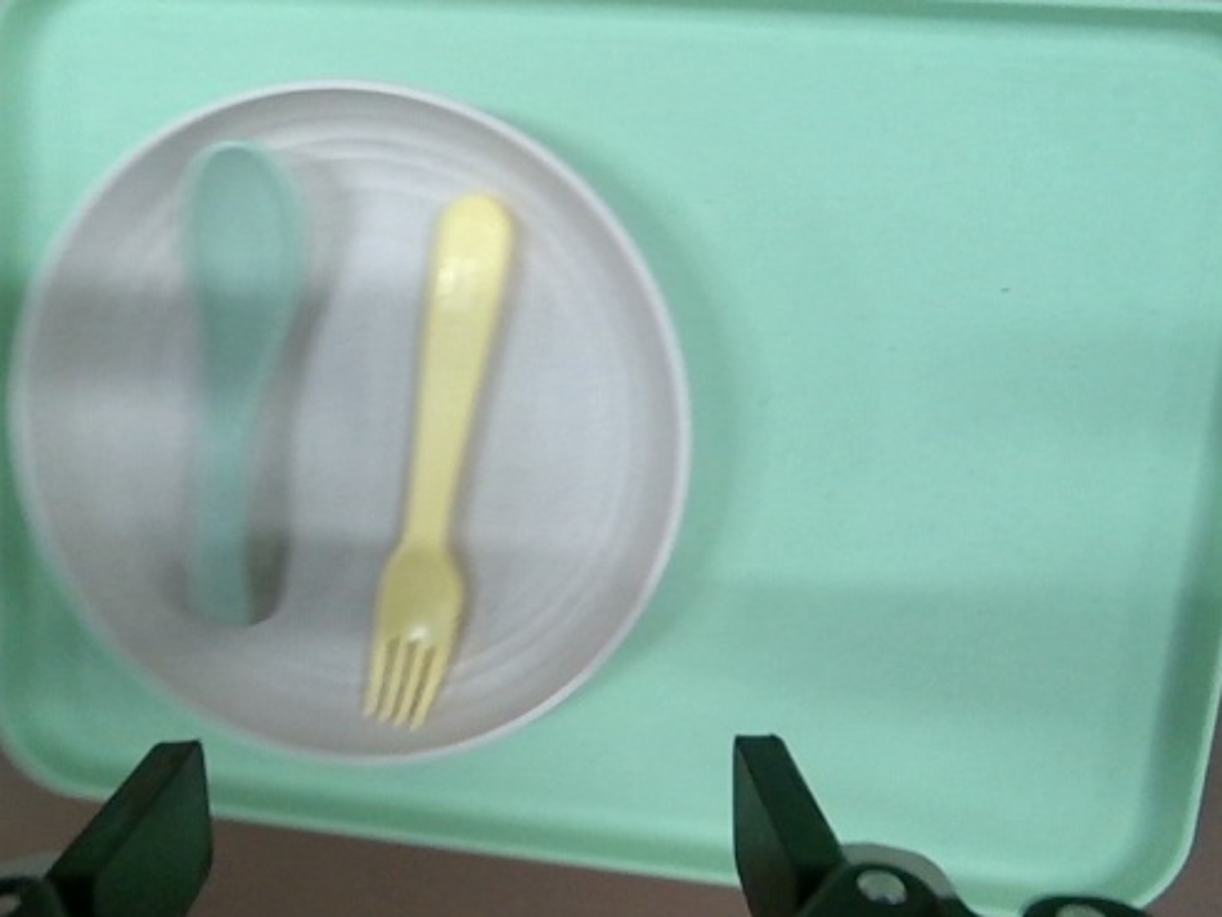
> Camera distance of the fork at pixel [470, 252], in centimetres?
roughly 27.8 cm
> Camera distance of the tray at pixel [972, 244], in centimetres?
roughly 26.8 cm
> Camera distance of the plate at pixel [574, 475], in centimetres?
roughly 29.0 cm
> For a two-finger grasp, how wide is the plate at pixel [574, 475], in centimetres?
roughly 20.2 cm
